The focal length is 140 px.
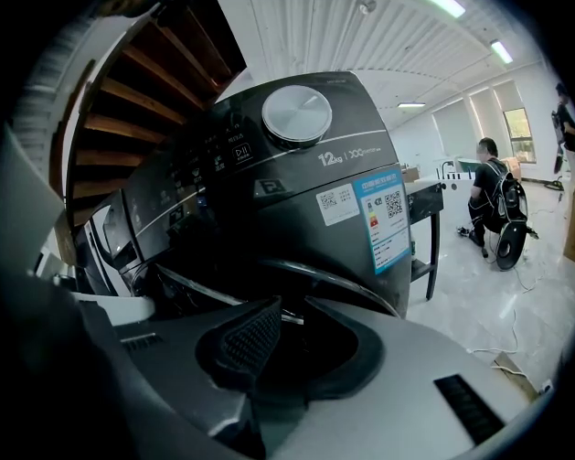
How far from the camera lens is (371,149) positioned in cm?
11.9

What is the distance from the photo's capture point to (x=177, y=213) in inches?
5.38

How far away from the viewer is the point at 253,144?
0.393 ft

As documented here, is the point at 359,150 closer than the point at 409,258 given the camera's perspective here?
Yes

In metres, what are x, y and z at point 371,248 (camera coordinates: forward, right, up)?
(0.139, 0.094, -0.021)

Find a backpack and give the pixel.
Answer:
[511,197]

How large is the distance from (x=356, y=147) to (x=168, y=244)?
24.6 centimetres

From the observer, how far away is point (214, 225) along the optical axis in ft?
0.45

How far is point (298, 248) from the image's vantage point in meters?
0.14

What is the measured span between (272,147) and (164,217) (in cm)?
15.3

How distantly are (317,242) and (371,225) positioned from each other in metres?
0.06

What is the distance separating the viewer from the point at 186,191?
130mm

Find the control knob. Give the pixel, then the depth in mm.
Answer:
[296, 114], 100 mm

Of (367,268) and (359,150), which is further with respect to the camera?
(367,268)

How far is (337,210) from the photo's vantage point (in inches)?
5.14

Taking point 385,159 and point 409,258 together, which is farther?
point 409,258

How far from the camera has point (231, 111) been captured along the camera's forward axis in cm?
11.3

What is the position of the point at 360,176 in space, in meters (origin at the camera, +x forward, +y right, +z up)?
(0.124, 0.073, 0.054)
